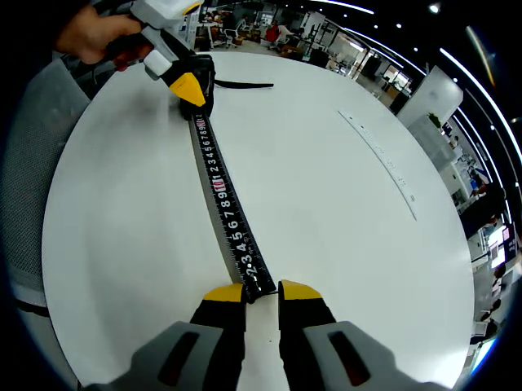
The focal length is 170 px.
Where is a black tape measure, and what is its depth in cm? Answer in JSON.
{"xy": [240, 250], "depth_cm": 12.6}
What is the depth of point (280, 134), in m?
0.226
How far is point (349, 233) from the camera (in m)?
0.175
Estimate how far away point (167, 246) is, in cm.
12.3
